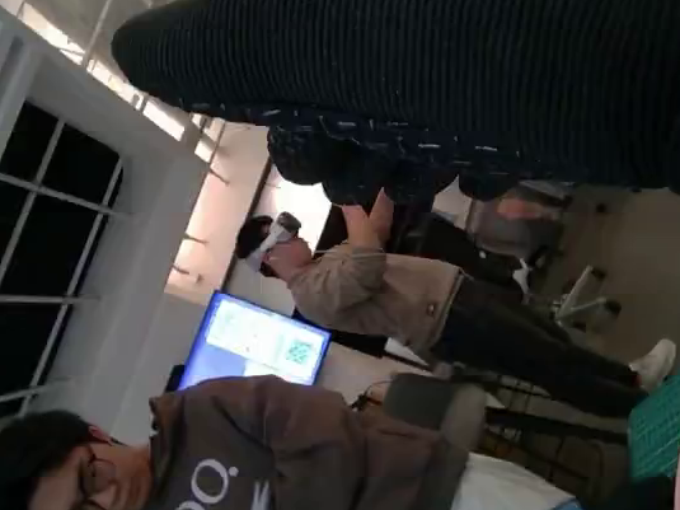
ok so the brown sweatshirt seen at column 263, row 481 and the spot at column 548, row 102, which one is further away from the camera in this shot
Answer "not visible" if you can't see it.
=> The brown sweatshirt seen at column 263, row 481.
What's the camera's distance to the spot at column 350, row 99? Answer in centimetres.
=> 7.8 centimetres.
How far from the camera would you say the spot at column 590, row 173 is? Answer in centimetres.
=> 7.0 centimetres.
